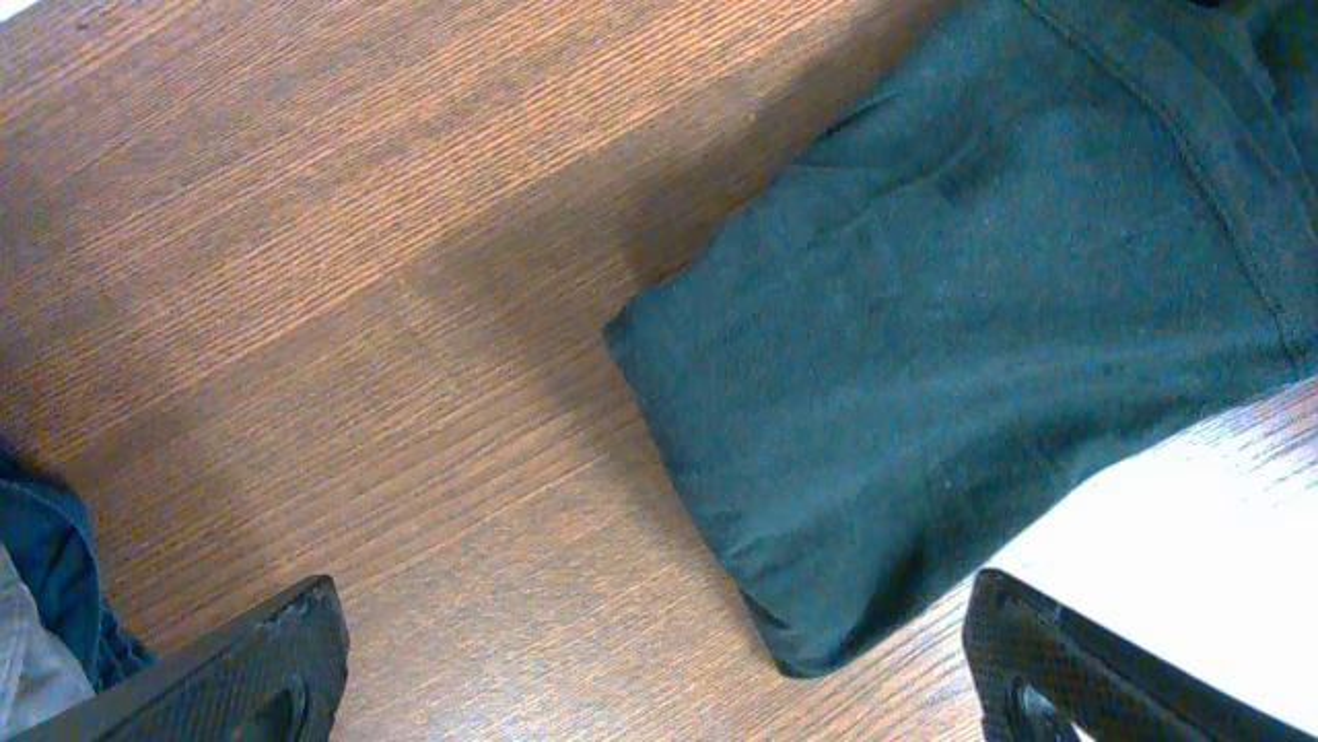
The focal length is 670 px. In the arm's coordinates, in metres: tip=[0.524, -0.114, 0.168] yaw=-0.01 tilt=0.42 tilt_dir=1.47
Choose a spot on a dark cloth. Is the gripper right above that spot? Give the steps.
Dark cloth: pixel (44, 514)
Where the gripper would land: (641, 438)
Error right in the picture ≈ -0.218 m
Error up in the picture ≈ -0.026 m
Picture right, in the arm's axes = (cos(yaw), sin(yaw)) = (cos(-0.01), sin(-0.01)) = (1.000, -0.010)
Picture up, in the arm's axes = (-sin(yaw), cos(yaw)) = (0.010, 1.000)
Move = error right × picture right + error up × picture up = -0.218 × (1.000, -0.010) + (-0.026) × (0.010, 1.000) = (-0.218, -0.024) m
New position = tip + move = (0.524, -0.114) + (-0.218, -0.024) = (0.306, -0.138) m
Length of the move = √((-0.218)² + (-0.024)²) = 0.219 m
Lined up (within 0.02 m)? 0.219 ≥ 0.02, so no
